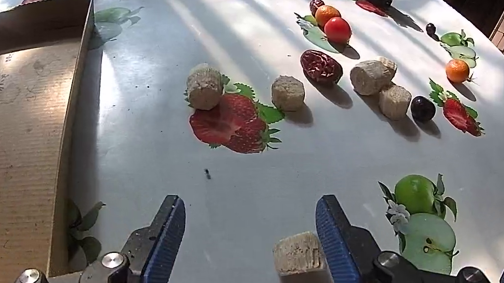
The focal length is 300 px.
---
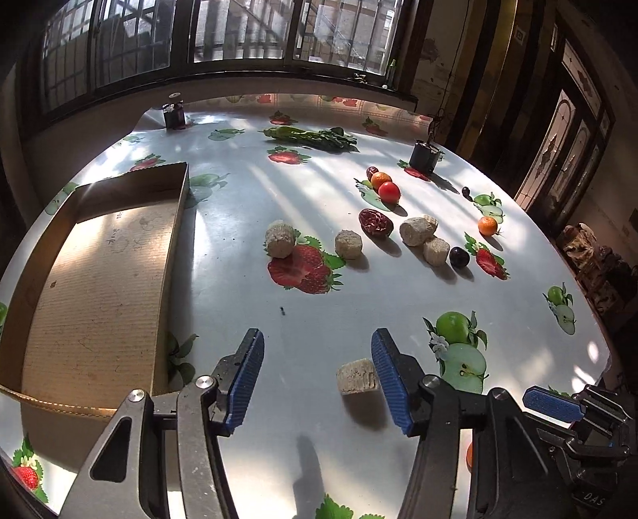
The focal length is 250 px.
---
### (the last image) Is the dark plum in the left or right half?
right

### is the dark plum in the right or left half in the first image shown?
right

